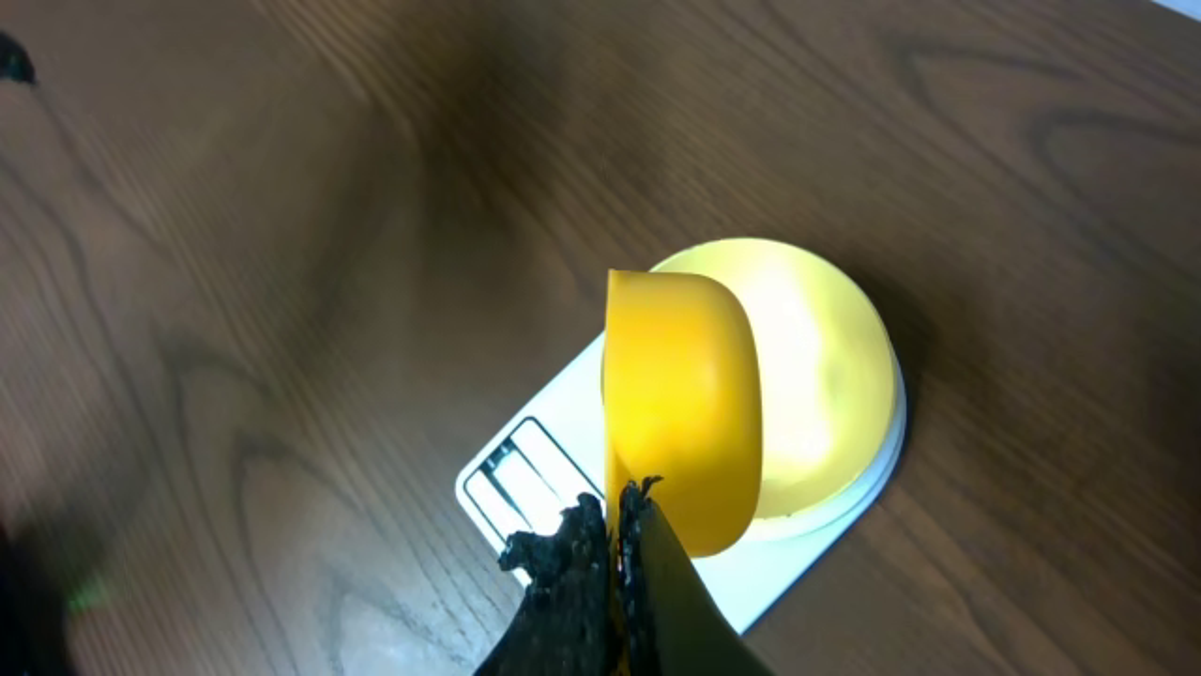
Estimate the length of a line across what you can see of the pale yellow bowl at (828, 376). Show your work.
Real size ≈ 11.0 cm
Opposite edges: (747, 239), (841, 490)
Size in pixels = sqrt((841 - 747)^2 + (490 - 239)^2) = 268 px
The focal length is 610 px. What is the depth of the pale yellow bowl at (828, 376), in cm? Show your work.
Depth = focal length * real size / size in pixels = 610 * 11.0 / 268 = 25.0 cm
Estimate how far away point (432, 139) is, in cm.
42.7
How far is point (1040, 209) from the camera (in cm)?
32.8
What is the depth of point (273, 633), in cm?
34.2
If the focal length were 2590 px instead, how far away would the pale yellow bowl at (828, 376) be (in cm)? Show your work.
Depth = focal length * real size / size in pixels = 2590 * 11.0 / 268 = 106.3 cm
